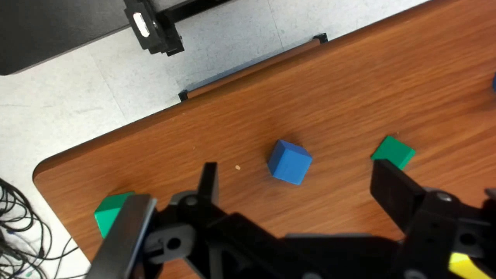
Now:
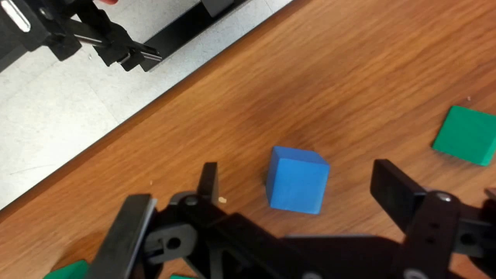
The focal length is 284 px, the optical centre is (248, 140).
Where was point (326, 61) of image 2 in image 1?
[322, 93]
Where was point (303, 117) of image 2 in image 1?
[301, 124]
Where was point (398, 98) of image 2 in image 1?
[359, 124]
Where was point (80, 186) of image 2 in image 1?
[143, 141]
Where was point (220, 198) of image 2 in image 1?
[236, 166]
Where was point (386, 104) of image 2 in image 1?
[351, 126]
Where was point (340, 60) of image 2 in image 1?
[331, 95]
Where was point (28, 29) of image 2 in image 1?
[147, 36]
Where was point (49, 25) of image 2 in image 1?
[156, 34]
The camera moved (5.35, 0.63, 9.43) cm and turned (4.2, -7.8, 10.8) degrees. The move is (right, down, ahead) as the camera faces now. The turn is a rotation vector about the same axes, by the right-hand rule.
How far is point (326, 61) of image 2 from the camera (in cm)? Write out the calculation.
Same point in image 1: (322, 93)
Lens distortion: small
With the camera's turn undone = (322, 93) rotated by (-4.2, 7.8, -10.8) degrees = (355, 95)
Disparity in y = 95 − 61 = 34 px
Pixels from centre = 95 − 140 = -45 px
Depth = (focal length × move down − pixels from centre × move ahead) ÷ disparity = (284 × 0.63 − (-45) × 9.43) ÷ 34 = (178.92 − (-424.35)) ÷ 34 = 603.27 ÷ 34 = 17.7 cm
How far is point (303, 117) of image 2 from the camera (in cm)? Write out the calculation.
Same point in image 1: (301, 124)
Lens distortion: small
With the camera's turn undone = (301, 124) rotated by (-4.2, 7.8, -10.8) degrees = (340, 131)
Disparity in x = 340 − 303 = 37 px
Pixels from centre = 340 − 248 = 92 px
Depth = (focal length × move right − pixels from centre × move ahead) ÷ disparity = (284 × 5.35 − 92 × 9.43) ÷ 37 = (1519.4 − 867.56) ÷ 37 = 651.84 ÷ 37 = 17.6 cm
